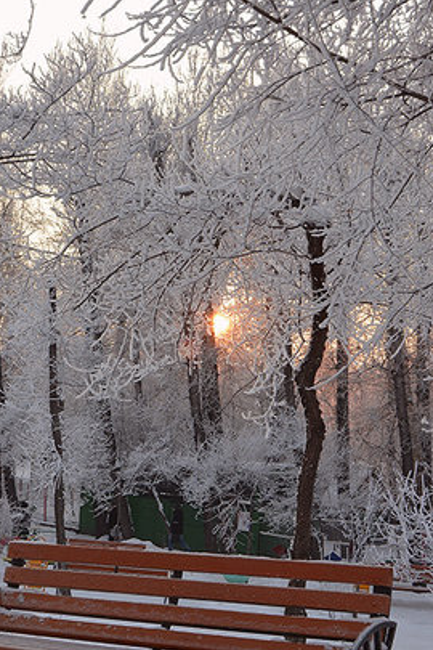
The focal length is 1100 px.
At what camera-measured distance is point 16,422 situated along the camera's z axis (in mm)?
31687

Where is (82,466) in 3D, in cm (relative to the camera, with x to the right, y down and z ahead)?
(-345, 364, 2833)

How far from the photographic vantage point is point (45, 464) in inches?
1015

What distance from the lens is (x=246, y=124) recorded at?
7.90 m

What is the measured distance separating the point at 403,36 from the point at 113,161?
4.63 m

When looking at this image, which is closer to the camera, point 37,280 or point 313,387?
point 313,387

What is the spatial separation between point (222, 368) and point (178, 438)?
729 centimetres

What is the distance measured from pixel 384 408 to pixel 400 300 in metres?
29.9

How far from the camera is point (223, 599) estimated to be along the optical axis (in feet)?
16.3

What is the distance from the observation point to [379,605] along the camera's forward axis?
4502 mm

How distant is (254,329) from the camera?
10.4 meters

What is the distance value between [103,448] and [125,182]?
1862 cm

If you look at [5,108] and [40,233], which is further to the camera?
[40,233]

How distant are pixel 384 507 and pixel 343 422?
396 centimetres

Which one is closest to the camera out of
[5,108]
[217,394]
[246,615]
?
[246,615]

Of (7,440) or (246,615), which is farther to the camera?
(7,440)

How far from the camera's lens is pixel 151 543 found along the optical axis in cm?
2798

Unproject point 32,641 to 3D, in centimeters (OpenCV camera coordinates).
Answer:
(-84, 145, 502)

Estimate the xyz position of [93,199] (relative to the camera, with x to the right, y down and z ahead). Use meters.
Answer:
(-1.33, -1.36, 11.98)

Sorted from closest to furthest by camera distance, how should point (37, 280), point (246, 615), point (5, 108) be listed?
1. point (246, 615)
2. point (5, 108)
3. point (37, 280)

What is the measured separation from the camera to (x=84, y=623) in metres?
5.08

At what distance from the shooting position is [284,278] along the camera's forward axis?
9387 millimetres

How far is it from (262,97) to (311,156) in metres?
1.11
